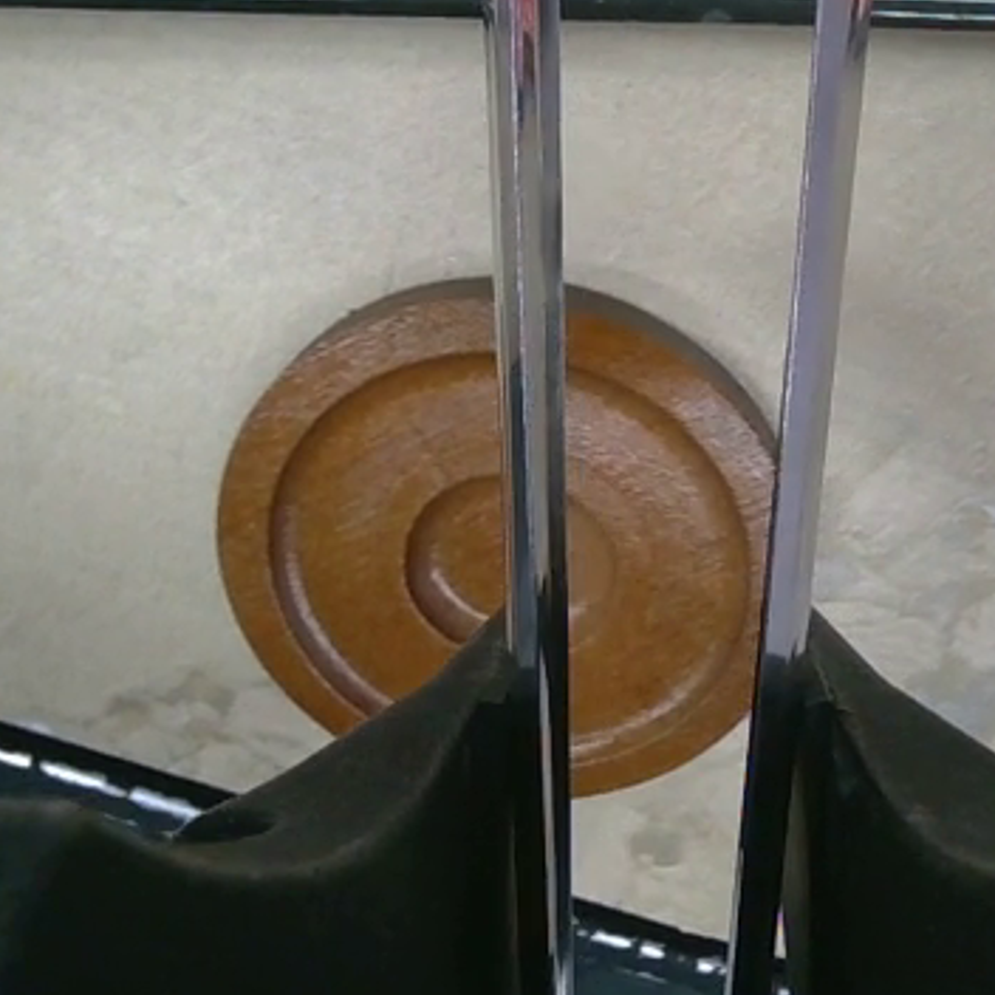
**what sideways move puts the gripper in line with the brown saucer at column 360, row 490?
A. left 5.5 centimetres B. right 5.5 centimetres**
A

**The brown saucer at column 360, row 490: still ahead of the fingertips after they advance 2 centimetres in the direction they face?
A. Yes B. No**
A

